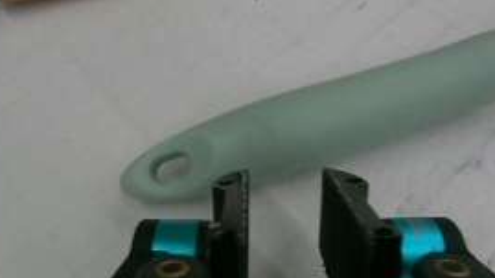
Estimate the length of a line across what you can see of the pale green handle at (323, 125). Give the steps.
Physical size ≈ 2.3 cm
Opposite edges: (311, 84), (333, 157)
Apparent size = √((333 − 311)² + (157 − 84)²) = 76 px
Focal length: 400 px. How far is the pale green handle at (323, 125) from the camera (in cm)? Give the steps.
Depth = focal length × physical size / apparent size = 400 × 2.3 / 76 = 12.1 cm
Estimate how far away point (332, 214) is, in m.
0.09
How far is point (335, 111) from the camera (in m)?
0.12
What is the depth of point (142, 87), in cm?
15.5
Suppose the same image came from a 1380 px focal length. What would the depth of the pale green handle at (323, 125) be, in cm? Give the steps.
Depth = focal length × physical size / apparent size = 1380 × 2.3 / 76 = 41.8 cm
